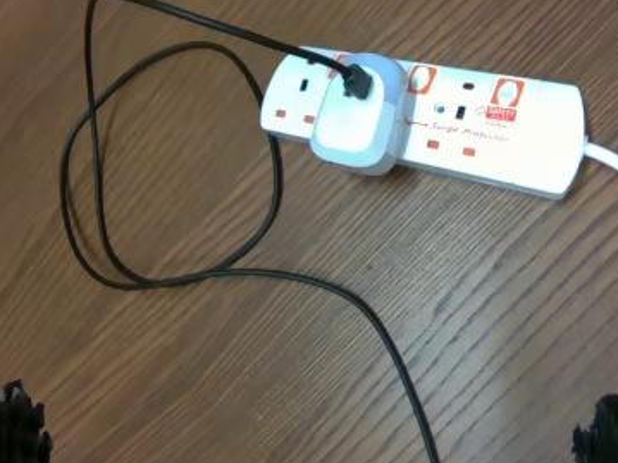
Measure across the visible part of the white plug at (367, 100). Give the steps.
True span ≈ 6.6 cm
Edges: (346, 165), (382, 58)
Span in the image = sqrt((382 - 346)^2 + (165 - 58)^2) = 113 px
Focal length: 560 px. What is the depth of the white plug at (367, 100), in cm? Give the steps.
Depth = focal length * true span / span in the image = 560 * 6.6 / 113 = 32.7 cm
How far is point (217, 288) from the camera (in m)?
0.409
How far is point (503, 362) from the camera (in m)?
0.329
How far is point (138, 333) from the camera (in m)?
0.428
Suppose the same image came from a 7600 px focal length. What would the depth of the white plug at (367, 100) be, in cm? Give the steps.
Depth = focal length * true span / span in the image = 7600 * 6.6 / 113 = 443.9 cm
